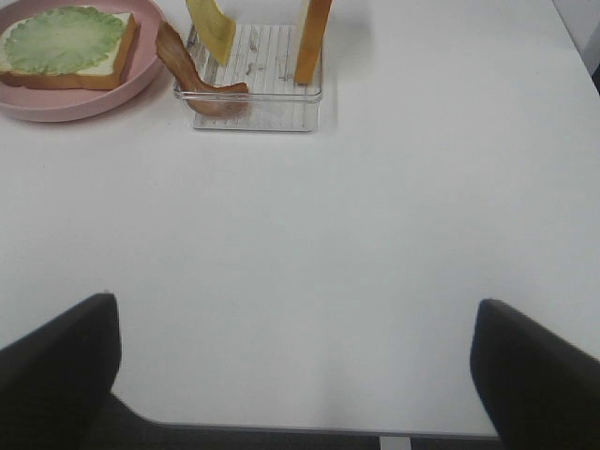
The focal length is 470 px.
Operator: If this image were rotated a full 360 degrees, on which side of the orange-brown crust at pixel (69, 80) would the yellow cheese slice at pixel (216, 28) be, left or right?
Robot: Right
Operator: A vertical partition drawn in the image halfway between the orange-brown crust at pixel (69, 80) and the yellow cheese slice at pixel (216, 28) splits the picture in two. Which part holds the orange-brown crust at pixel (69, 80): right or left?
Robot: Left
